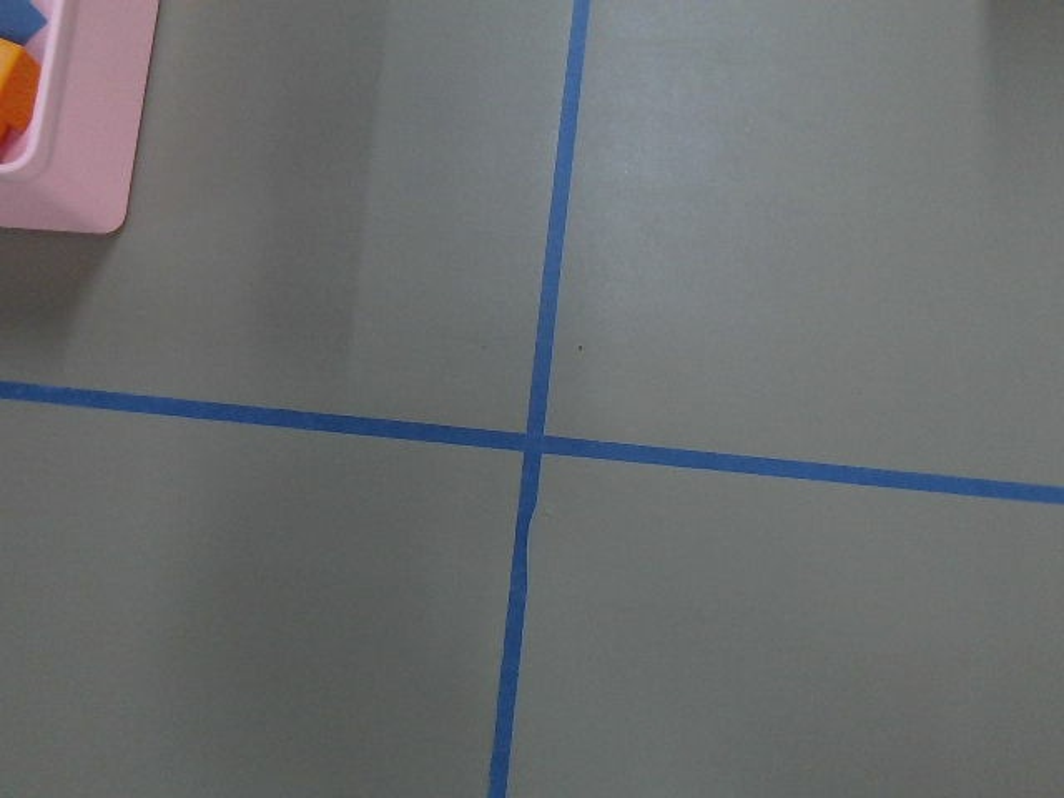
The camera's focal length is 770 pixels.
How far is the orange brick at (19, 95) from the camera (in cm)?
40.9
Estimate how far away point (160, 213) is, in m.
0.44
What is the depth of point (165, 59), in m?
0.45
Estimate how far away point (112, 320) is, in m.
0.43
